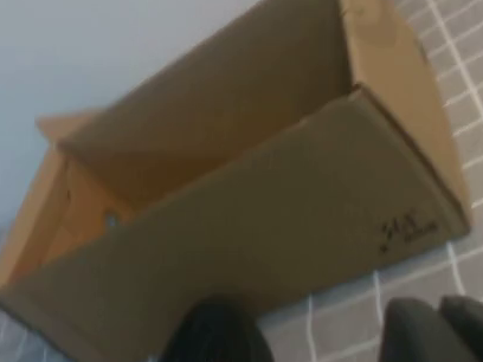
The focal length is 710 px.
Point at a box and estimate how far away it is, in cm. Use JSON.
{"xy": [281, 166], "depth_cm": 41.1}
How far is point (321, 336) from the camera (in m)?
0.45
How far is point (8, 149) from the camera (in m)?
0.93
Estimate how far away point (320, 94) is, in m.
0.60
